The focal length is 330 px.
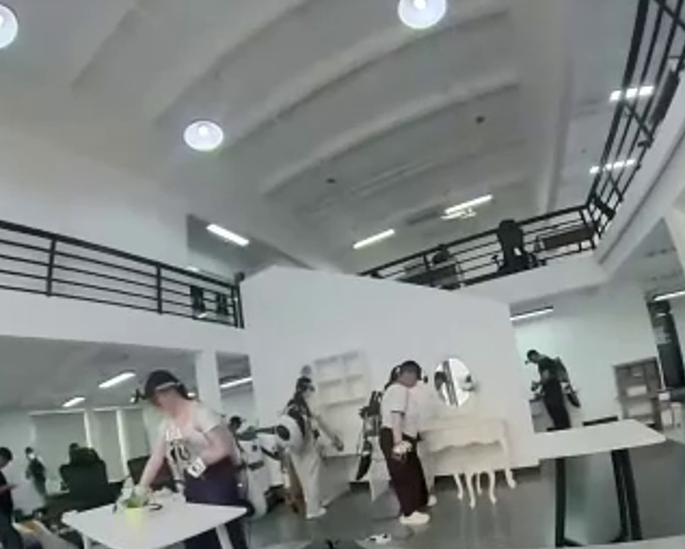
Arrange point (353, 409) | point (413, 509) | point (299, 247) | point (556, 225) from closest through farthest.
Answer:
point (413, 509)
point (353, 409)
point (556, 225)
point (299, 247)

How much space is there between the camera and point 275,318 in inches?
197.96

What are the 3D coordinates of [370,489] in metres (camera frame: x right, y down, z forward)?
(0.382, 2.701, 3.518)

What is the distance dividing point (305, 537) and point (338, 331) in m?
2.693

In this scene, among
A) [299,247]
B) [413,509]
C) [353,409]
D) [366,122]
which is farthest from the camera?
[299,247]

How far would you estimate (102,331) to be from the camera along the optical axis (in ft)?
10.312

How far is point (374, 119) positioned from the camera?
617.0 cm

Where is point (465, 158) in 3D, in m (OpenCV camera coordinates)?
(2.658, -2.637, 7.231)

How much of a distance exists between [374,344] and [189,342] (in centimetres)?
255.4

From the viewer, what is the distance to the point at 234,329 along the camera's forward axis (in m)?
5.076

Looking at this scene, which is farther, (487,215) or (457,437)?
(487,215)

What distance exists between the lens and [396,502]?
2839 mm

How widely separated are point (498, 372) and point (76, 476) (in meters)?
4.528

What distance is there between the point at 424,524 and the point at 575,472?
184.4 centimetres

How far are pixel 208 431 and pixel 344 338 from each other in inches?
113.80

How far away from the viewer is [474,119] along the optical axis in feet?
20.692

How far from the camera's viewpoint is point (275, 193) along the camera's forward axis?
7.385 meters

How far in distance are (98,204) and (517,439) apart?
246.56 inches

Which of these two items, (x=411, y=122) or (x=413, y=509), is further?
(x=411, y=122)

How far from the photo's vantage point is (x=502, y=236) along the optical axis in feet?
18.254

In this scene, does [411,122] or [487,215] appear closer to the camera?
[411,122]

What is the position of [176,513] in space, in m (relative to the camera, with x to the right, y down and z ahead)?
(-0.859, 1.137, 1.215)

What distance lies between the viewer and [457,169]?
7532 mm
